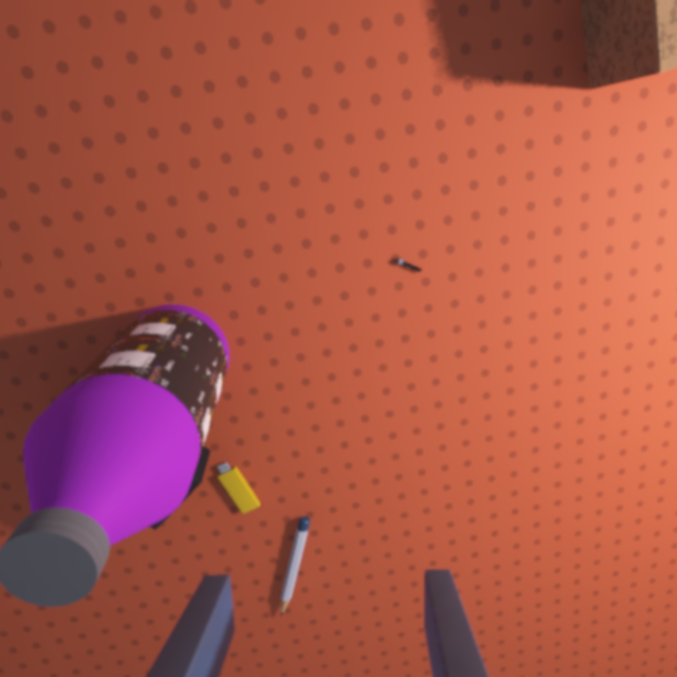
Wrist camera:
Aligning the claw with the bottle at (114, 453) in the gripper's frame takes 3.3 inches to the left and 0.4 inches up.
The distance from the fingertips to the plug at (237, 487) is 11.5 inches.
Relative to the gripper's fingertips, the box at (664, 33) is positioned 6.2 inches to the right, 7.3 inches up and 7.2 inches forward.
Ignoring sideways offset, the bottle at (114, 453) is ahead of the fingertips along the tool axis by 3.1 inches.
Of the bolt at (408, 265) and the pencil at (293, 561), the manipulator's fingertips sit nearer to the bolt.
To line the gripper up with point (115, 674), it needs to move 8.2 inches to the left.
